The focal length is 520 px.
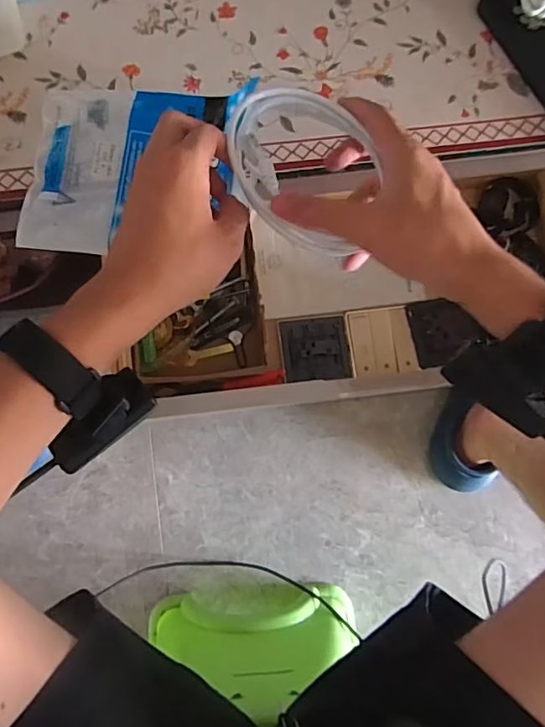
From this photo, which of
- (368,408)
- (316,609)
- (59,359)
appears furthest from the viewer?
(368,408)

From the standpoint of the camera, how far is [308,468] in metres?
0.830

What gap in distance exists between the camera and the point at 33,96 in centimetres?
41.9

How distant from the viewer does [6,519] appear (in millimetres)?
771

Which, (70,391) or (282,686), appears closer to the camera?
(70,391)

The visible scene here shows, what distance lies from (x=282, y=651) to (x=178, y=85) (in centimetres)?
63.0

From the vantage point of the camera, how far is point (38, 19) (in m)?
0.430

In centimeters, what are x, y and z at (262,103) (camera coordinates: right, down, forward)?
(-0.7, -18.5, 35.9)

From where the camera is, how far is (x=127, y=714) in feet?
1.211

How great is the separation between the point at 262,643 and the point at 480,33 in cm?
70.0

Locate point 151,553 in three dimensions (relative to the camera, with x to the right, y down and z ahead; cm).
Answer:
(-18.8, 29.0, 79.6)

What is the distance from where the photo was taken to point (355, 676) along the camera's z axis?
1.621 ft

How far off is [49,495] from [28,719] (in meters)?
0.505

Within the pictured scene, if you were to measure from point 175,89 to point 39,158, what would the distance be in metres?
0.131

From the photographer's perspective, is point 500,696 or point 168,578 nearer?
point 500,696

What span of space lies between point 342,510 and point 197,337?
381 mm

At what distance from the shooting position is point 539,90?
463 mm

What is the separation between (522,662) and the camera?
1.236 ft

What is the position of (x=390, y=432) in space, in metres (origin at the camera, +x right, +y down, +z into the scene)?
(0.185, 0.107, 0.843)

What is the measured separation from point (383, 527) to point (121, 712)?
539 millimetres

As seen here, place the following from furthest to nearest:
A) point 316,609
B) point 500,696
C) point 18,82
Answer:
point 316,609 → point 18,82 → point 500,696

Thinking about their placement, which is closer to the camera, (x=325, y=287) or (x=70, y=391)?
(x=70, y=391)

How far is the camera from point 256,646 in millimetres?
653
